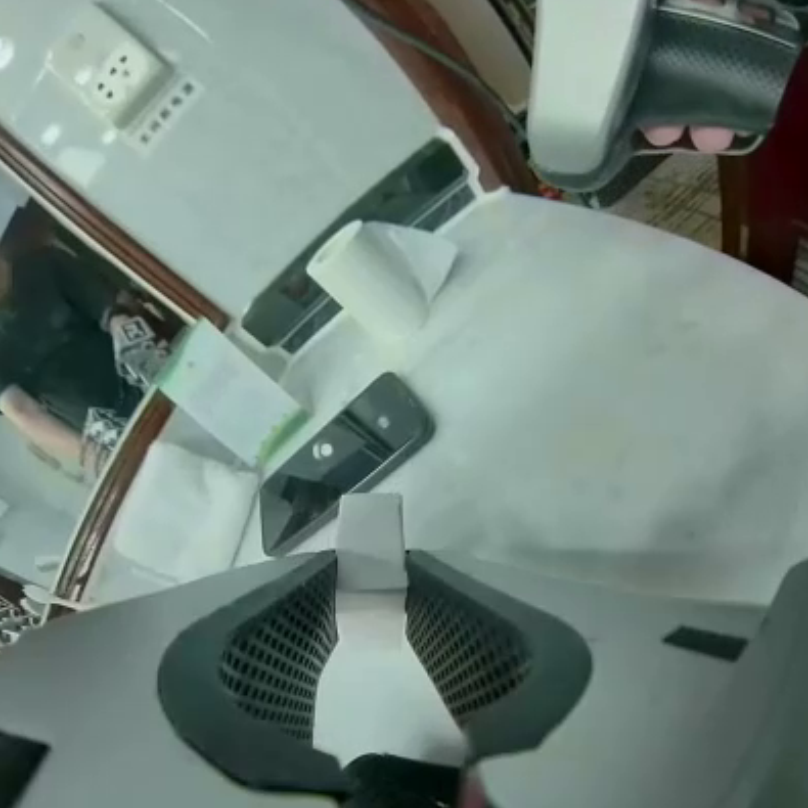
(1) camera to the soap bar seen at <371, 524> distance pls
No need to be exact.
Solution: Roughly 0.11 m.
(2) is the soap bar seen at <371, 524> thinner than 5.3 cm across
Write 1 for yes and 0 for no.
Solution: 1
